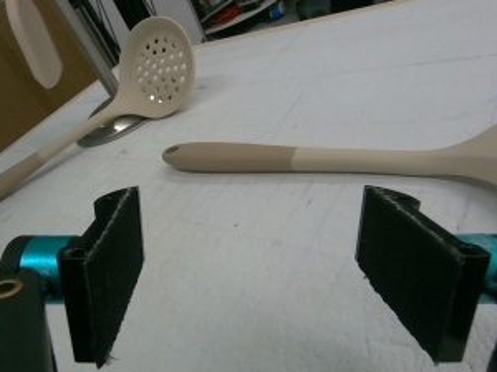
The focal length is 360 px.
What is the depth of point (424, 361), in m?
0.122
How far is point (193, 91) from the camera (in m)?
0.408
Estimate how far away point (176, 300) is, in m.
0.189
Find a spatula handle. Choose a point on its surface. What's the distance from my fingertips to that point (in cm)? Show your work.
Where the fingertips would meet: at (242, 218), depth ~ 11.2 cm
Spatula handle: at (199, 157), depth ~ 25.7 cm
Ahead = object depth - fingertip depth = 25.7 - 11.2 = 14.5 cm
Right of the fingertips ~ -1.9 cm
Down from the fingertips ~ -3.5 cm
Distance = sqrt(ahead**2 + right**2 + down**2) = sqrt(14.5**2 + (-1.9)**2 + (-3.5)**2) = 15.0 cm
